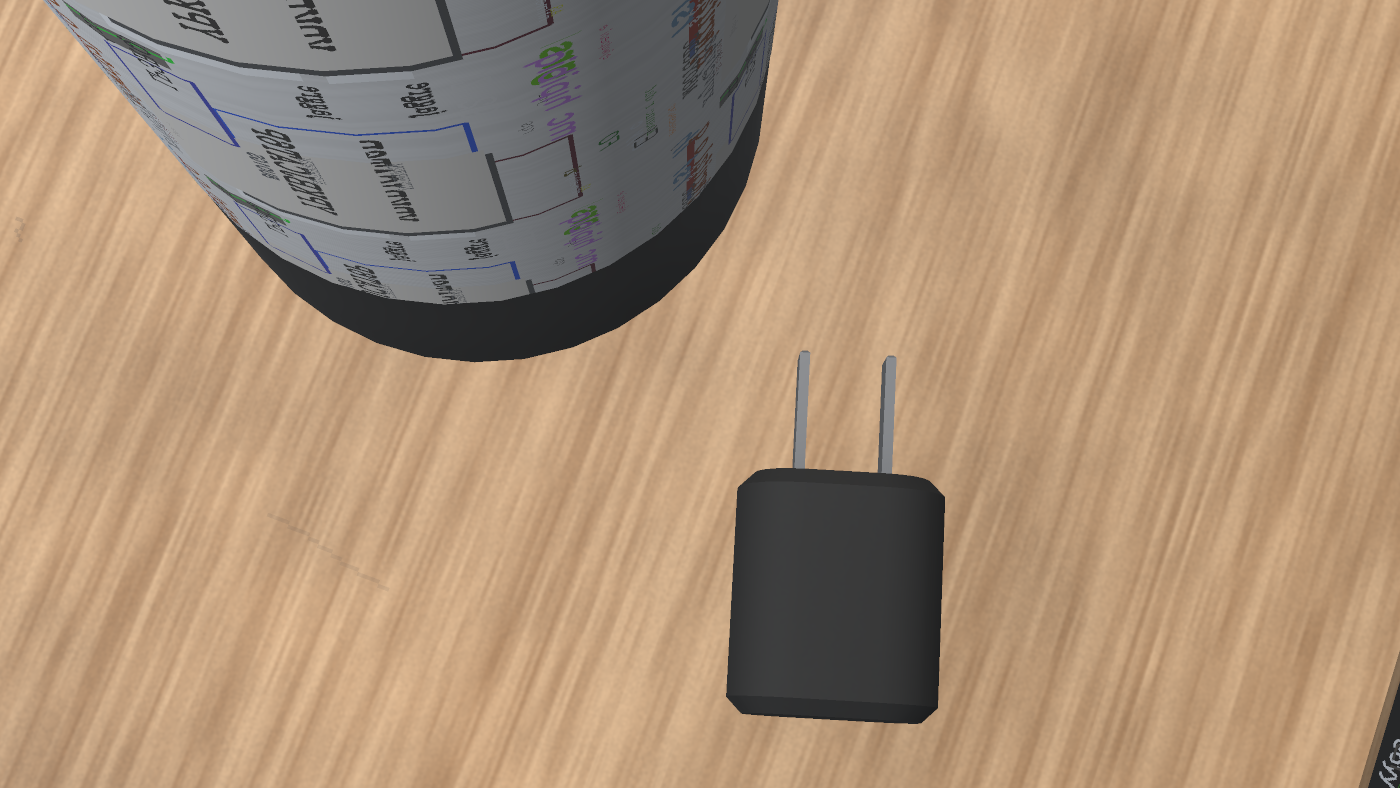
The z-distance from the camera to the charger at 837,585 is 274 millimetres.
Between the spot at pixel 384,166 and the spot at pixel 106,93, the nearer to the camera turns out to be the spot at pixel 384,166.
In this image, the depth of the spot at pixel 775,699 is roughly 272 millimetres.
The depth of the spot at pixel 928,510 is 279 millimetres.
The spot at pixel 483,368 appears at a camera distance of 302 millimetres.
